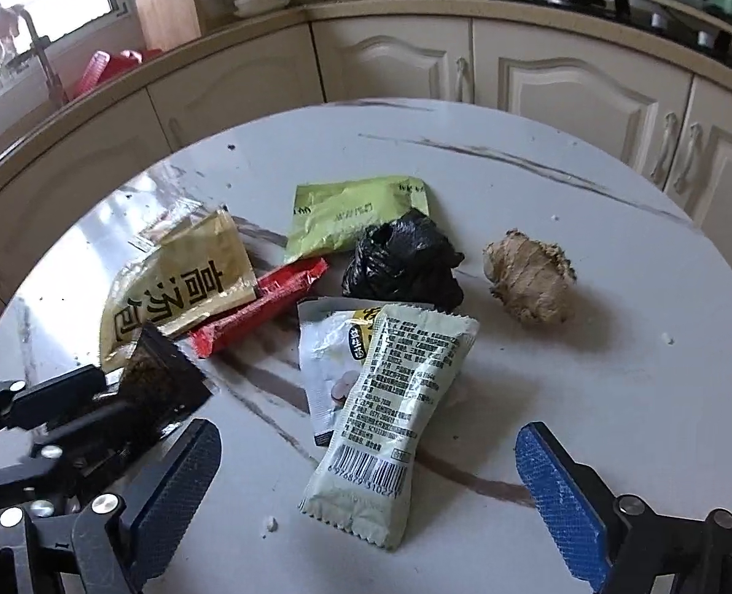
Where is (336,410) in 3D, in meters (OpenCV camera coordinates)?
(-0.011, 0.040, 0.130)

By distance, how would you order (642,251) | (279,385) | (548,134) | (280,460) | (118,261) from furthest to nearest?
(548,134) → (118,261) → (642,251) → (279,385) → (280,460)

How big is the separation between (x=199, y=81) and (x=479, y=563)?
2.521 feet

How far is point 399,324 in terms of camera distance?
0.13 m

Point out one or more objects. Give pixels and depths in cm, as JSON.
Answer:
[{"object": "white torn pouch", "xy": [328, 354], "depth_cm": 14.4}, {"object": "pale green barcode packet", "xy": [399, 409], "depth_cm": 11.7}]

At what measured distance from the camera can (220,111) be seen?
642 millimetres

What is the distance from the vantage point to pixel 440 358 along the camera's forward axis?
120mm

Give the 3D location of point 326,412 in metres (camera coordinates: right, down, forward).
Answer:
(-0.014, 0.041, 0.132)

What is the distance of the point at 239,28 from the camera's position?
581 millimetres

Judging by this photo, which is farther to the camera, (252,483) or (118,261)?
(118,261)

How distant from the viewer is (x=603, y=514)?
0.06 metres

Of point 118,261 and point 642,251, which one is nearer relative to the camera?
point 642,251

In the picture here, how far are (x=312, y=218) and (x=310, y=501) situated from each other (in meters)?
0.15

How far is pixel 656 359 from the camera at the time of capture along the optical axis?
0.415ft

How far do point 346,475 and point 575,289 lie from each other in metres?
0.13

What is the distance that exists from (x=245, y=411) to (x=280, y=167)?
19.9 cm

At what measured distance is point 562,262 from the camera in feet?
0.47

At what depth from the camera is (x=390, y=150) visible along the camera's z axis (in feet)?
0.88
